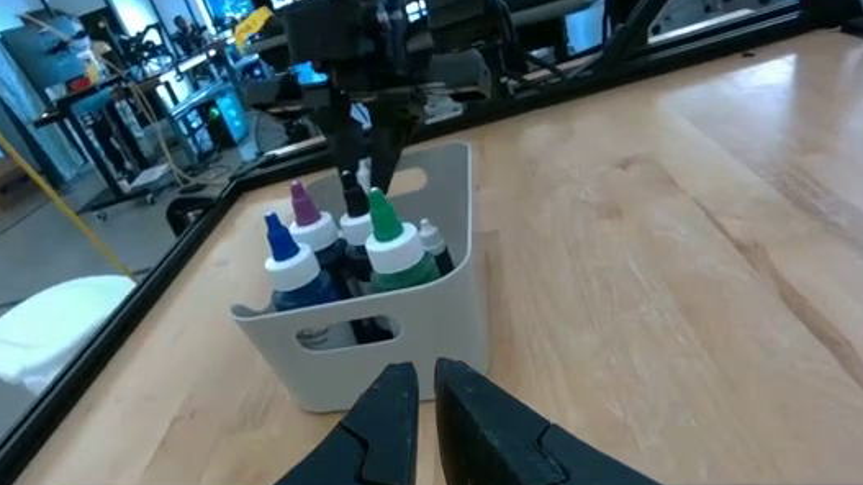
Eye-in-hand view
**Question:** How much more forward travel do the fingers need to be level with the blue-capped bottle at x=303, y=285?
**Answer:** 16.8 cm

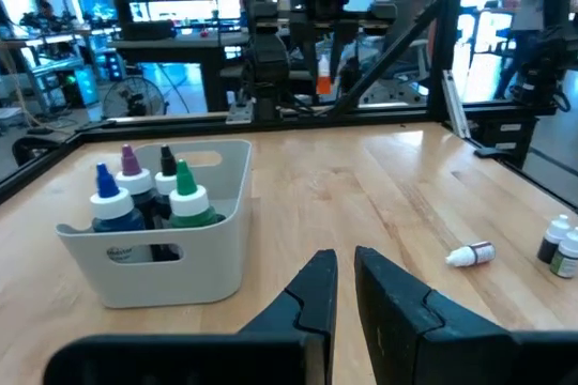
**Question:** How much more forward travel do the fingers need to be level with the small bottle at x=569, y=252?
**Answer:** 16.9 cm

